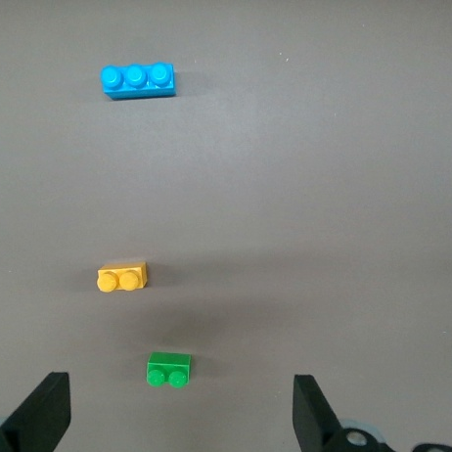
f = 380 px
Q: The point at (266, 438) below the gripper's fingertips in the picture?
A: yes
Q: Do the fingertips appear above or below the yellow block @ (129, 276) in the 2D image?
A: below
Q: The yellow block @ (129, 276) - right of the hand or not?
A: no
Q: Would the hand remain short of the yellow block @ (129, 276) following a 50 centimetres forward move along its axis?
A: no
